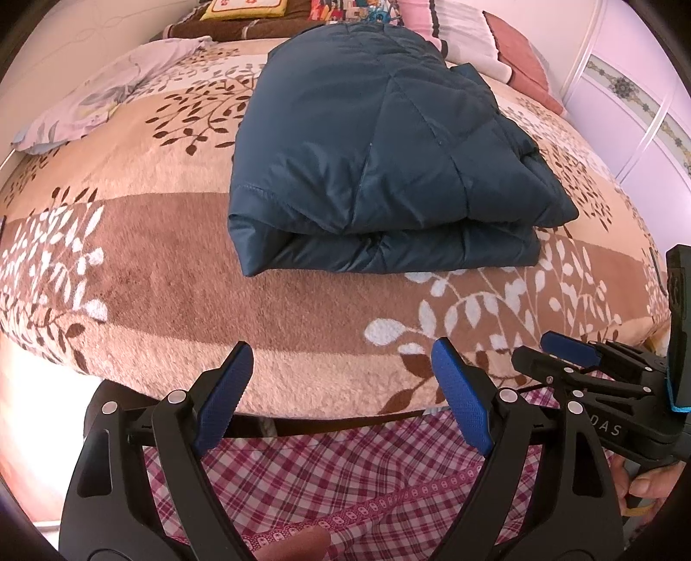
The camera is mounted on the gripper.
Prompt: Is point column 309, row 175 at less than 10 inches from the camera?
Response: yes

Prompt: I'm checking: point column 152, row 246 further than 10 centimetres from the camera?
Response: yes

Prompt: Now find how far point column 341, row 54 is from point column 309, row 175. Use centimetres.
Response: About 12.2 centimetres apart.

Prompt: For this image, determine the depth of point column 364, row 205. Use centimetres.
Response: Estimated at 13.0 centimetres.

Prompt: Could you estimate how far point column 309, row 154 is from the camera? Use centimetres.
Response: It's 12.2 centimetres away.

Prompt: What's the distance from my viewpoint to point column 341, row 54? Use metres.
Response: Around 0.147 metres.

